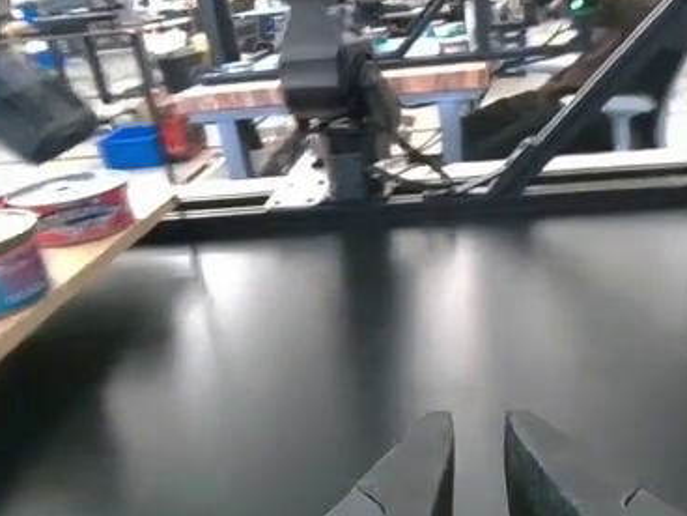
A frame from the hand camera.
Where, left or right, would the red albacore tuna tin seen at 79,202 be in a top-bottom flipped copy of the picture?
left

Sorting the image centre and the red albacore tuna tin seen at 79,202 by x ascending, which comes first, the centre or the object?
the object

